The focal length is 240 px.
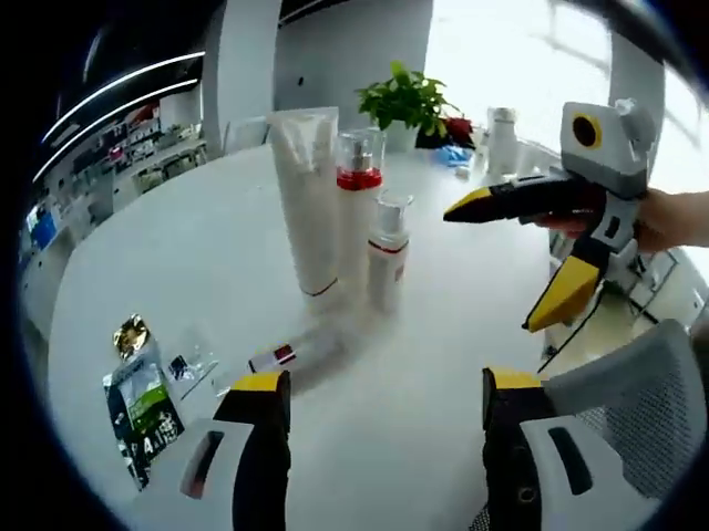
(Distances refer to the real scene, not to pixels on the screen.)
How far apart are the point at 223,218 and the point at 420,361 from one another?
415 mm

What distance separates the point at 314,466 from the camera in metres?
0.124

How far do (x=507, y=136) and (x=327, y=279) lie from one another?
30.47 inches

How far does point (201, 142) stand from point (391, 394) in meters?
2.595

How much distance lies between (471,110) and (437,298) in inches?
86.08

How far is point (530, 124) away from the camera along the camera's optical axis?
1.425 meters

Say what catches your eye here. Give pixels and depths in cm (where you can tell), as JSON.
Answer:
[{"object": "small white pump bottle", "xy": [389, 256], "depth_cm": 18.8}, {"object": "tall white tube", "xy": [304, 205], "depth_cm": 15.0}, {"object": "slim clear bottle", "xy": [297, 353]}, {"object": "potted plant", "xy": [404, 101], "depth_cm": 69.8}, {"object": "gold packet", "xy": [131, 332]}, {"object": "grey mesh chair", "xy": [644, 398]}]

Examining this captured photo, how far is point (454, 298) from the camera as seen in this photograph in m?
0.266

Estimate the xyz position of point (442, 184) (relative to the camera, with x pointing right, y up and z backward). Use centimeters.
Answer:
(16.6, 22.8, -56.7)

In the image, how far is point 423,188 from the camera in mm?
525

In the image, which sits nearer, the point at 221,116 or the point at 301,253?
the point at 301,253

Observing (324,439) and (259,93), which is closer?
(324,439)

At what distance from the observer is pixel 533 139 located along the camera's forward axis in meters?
1.492

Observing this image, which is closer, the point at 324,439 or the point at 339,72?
the point at 324,439

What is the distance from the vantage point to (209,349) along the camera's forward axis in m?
0.181

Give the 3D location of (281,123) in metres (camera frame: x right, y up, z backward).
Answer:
(-0.056, 0.086, -0.108)

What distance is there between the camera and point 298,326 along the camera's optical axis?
0.219 meters

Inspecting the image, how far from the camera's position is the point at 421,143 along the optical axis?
2.973ft
